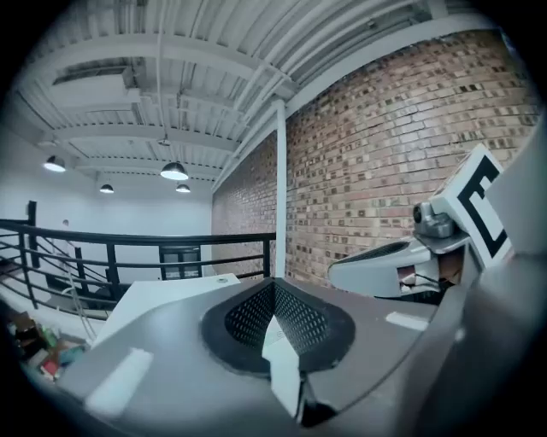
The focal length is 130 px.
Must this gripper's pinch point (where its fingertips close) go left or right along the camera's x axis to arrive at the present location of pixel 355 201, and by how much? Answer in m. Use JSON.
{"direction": "right", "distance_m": 0.538}

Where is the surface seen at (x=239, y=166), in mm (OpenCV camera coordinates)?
(-769, -1131, 2749)

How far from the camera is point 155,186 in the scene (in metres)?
3.939

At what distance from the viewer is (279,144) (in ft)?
4.009

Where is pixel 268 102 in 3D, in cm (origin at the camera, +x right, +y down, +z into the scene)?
(-7.7, -169.1, 155.9)

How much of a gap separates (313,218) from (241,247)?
1.803 metres

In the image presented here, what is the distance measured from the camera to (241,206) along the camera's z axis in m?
2.530

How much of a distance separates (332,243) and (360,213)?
0.300 m

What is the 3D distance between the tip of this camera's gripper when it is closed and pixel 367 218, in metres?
0.839

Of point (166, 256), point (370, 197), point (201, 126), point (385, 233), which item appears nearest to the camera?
point (385, 233)

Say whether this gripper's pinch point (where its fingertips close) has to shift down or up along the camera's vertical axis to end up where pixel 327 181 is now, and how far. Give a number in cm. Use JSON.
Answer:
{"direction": "up", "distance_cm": 33.2}

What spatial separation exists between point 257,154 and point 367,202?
1.834m

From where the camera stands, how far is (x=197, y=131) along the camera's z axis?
224.1 cm

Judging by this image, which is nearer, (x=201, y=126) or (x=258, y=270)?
(x=258, y=270)

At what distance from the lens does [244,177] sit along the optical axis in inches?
96.00

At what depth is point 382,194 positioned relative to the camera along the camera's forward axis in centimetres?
63.7

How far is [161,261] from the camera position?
4.543 metres

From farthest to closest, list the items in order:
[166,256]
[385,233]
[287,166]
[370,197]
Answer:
1. [166,256]
2. [287,166]
3. [370,197]
4. [385,233]

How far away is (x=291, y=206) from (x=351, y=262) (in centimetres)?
121.8

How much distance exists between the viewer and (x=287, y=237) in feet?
4.408

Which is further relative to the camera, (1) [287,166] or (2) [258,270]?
(2) [258,270]

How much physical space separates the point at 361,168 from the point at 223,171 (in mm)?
3589

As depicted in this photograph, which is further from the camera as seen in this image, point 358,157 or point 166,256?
point 166,256

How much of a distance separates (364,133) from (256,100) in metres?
1.336

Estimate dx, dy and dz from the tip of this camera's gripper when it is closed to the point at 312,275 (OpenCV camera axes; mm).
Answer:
(327, 464, 937)

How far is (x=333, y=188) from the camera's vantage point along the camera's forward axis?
3.036ft

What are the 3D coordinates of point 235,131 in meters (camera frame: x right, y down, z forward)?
(-0.823, -1.827, 2.416)
